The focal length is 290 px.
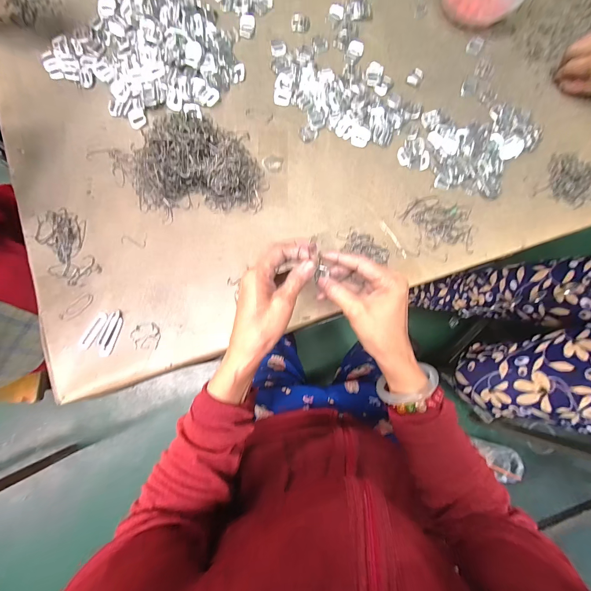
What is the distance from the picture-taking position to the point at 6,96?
18.49 inches

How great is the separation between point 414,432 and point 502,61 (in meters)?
0.636

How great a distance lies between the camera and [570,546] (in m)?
1.340

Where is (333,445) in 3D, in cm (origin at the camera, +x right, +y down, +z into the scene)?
(4.8, 19.0, 36.6)

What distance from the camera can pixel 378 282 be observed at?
275 millimetres

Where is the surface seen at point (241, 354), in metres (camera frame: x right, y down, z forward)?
(-0.050, 0.054, 0.264)

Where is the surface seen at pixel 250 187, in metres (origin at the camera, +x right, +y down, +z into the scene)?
(-0.068, -0.163, 0.437)

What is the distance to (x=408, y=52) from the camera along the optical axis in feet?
1.659

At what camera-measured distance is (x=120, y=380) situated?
15.84 inches

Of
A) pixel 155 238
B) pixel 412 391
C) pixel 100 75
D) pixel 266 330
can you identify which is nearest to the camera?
pixel 266 330

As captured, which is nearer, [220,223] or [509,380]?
[220,223]

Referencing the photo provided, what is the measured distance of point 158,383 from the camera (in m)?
1.183

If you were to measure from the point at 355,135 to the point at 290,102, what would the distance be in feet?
0.404

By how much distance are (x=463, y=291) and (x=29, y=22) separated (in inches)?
42.26

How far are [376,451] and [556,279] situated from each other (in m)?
0.566

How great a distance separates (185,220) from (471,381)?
0.610 metres

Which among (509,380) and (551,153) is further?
(509,380)

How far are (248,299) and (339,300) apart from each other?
0.291 feet

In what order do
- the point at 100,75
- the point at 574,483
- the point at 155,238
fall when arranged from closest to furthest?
the point at 155,238 → the point at 100,75 → the point at 574,483

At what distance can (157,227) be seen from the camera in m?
0.438

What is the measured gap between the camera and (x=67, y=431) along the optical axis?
1155 millimetres

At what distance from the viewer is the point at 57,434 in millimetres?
1141
